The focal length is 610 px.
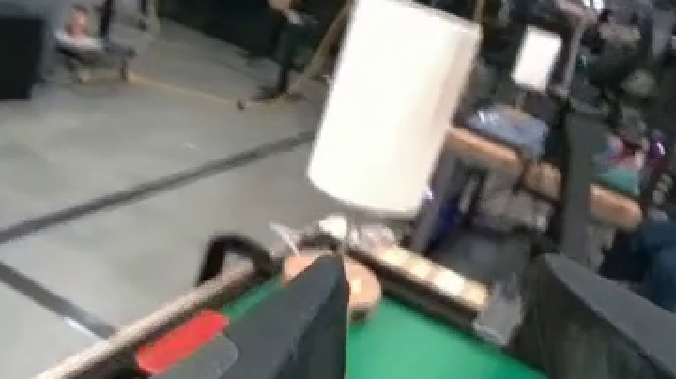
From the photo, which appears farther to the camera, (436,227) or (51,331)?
(436,227)

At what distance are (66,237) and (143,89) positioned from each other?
2.041 meters

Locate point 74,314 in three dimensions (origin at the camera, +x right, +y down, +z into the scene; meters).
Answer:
(-0.757, 0.360, 1.817)

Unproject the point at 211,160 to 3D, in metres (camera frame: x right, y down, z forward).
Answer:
(-0.659, -0.154, 3.258)

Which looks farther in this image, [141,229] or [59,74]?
[59,74]

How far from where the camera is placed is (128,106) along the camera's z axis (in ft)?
12.047

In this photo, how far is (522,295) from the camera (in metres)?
0.957

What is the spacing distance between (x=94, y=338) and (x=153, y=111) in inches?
85.70

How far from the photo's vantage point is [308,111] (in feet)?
14.853

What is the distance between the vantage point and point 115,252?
218.0cm

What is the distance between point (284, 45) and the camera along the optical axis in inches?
171.82

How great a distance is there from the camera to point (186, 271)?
220.7 centimetres

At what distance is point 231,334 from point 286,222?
273.8 cm

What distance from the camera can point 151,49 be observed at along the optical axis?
190.71 inches

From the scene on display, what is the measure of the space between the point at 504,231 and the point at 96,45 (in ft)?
8.674

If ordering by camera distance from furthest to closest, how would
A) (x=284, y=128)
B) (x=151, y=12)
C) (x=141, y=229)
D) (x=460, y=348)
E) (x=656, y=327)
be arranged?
1. (x=151, y=12)
2. (x=284, y=128)
3. (x=141, y=229)
4. (x=460, y=348)
5. (x=656, y=327)

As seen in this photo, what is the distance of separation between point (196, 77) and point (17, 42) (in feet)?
5.330

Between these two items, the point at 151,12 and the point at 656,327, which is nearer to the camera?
the point at 656,327

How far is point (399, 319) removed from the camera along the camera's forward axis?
86.7 centimetres

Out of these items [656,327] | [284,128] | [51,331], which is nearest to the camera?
[656,327]

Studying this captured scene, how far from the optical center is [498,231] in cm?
287.2

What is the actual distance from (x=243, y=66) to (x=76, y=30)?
1.428m

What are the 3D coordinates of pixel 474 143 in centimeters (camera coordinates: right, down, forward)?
(47.0, -15.9, 206.5)
